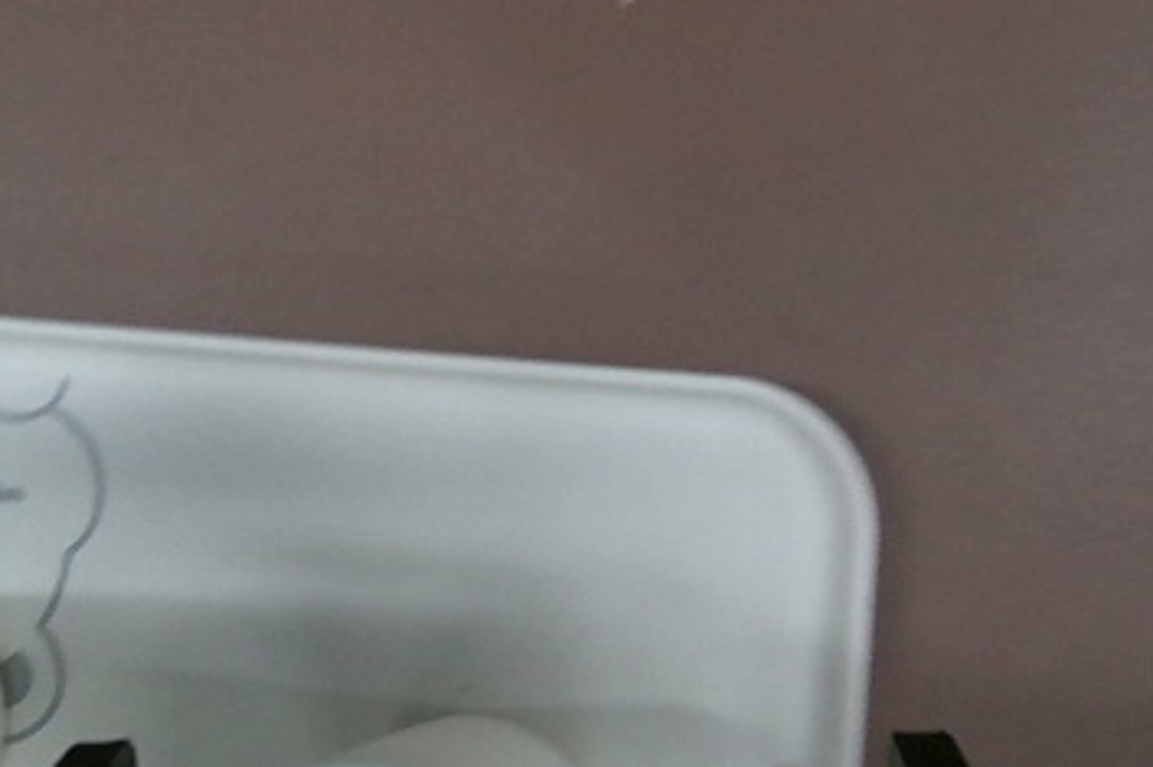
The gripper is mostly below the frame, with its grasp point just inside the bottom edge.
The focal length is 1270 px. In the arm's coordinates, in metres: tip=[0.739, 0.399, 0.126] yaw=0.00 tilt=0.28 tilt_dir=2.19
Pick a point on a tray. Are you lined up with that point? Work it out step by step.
Tray: at (834, 487)
Going straight down, the gripper lands at: (634, 619)
Offset right in the image ≈ 0.045 m
Offset up in the image ≈ 0.030 m
Image right, in the arm's axes = (cos(yaw), sin(yaw)) = (cos(0.00), sin(0.00)) = (1.000, 0.000)
Image up, in the arm's axes = (-sin(yaw), cos(yaw)) = (0.000, 1.000)
Move = offset right × image right + offset up × image up = 0.045 × (1.000, 0.000) + 0.030 × (0.000, 1.000) = (0.045, 0.030) m
Target = tip + move = (0.739, 0.399) + (0.045, 0.030) = (0.784, 0.429) m
Distance to move = √(0.045² + 0.030²) = 0.054 m
Lined up (within 0.02 m)? 0.054 ≥ 0.02, so no
